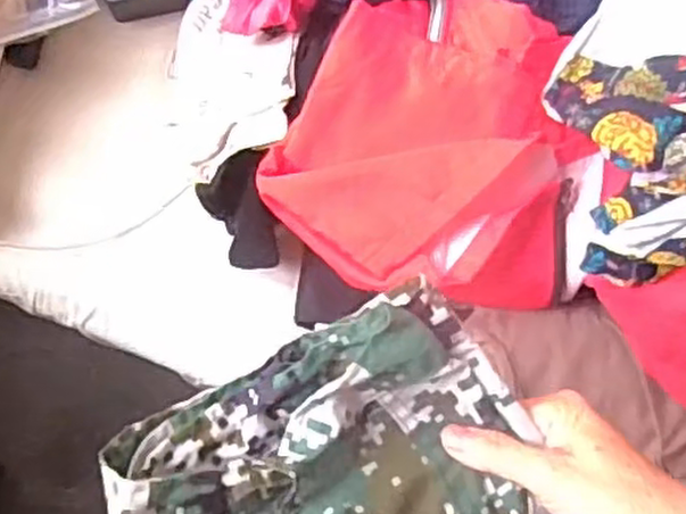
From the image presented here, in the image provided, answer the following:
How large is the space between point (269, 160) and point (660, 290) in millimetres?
318

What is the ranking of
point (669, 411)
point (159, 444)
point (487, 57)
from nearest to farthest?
point (159, 444)
point (487, 57)
point (669, 411)

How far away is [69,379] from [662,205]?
910 mm

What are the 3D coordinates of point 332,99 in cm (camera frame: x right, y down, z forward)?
(-0.8, -12.3, 64.2)

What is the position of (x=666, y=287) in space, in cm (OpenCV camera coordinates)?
(24.5, 2.2, 64.5)

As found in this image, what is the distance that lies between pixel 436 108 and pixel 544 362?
0.804 ft

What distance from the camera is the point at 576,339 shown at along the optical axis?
73.7cm

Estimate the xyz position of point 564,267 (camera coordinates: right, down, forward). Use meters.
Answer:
(0.184, 0.008, 0.700)

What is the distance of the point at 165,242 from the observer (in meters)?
0.816

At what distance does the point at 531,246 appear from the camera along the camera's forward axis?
2.224 ft

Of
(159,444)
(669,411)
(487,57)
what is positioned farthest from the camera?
(669,411)

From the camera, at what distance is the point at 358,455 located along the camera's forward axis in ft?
1.447

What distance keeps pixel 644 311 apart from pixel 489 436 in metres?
0.285

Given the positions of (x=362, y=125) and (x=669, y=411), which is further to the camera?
(x=669, y=411)

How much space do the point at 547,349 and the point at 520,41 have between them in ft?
0.870

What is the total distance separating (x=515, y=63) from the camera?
64.9 centimetres

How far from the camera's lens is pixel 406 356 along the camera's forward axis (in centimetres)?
40.9

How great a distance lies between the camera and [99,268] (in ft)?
2.654

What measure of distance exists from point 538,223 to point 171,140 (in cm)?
36.7

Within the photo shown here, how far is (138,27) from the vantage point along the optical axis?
0.830 meters

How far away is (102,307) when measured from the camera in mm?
807

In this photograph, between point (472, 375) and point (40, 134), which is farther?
point (40, 134)

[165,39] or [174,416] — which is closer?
[174,416]
